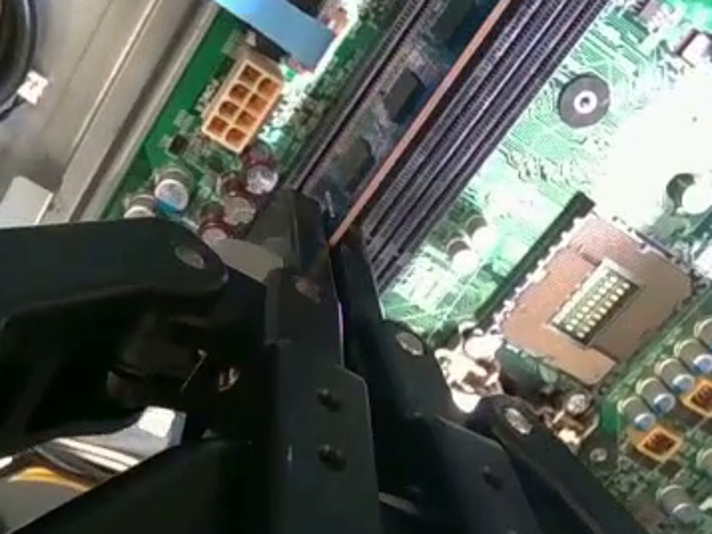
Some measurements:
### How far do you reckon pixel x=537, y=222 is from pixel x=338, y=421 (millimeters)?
Close to 121 mm.

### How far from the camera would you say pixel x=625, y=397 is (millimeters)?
Approximately 226 mm.

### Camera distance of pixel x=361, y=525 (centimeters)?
I'd estimate 7.5 cm.

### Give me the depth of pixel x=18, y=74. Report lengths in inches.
About 6.8 in from the camera.

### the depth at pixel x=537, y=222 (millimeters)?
Pixel x=537, y=222 sits about 197 mm away.

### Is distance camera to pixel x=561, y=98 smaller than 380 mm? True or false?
True.

